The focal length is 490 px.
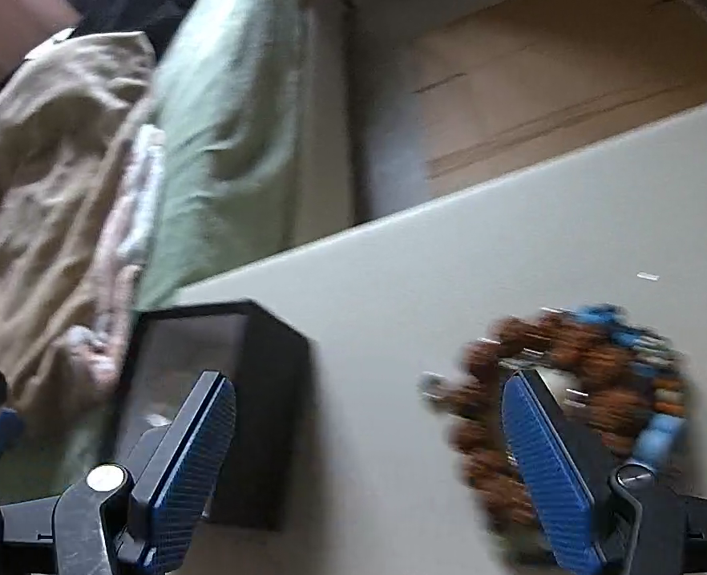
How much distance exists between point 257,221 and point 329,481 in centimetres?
36.6

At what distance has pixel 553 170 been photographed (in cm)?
25.4

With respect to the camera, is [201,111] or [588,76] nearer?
[201,111]

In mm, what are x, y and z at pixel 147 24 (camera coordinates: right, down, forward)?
(-386, -479, 765)

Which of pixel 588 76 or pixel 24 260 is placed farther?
pixel 588 76

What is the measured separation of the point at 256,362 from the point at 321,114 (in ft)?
2.22

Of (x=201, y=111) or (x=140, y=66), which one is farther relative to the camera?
(x=140, y=66)

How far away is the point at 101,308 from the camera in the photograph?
1.339 feet

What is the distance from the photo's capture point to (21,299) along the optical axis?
419 millimetres

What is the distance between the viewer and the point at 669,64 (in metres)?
0.71

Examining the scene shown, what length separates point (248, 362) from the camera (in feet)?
0.78

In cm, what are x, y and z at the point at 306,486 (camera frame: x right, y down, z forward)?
(-2.5, 10.6, 24.8)

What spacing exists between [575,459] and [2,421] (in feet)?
0.92

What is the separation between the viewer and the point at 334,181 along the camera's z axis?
2.580 feet

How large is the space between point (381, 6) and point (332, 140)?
2.480ft

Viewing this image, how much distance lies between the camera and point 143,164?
1.685ft

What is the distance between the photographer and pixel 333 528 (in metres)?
0.23

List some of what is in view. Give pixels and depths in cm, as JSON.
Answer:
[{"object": "box", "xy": [271, 415], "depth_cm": 25.0}, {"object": "table", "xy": [640, 215], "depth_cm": 21.5}]
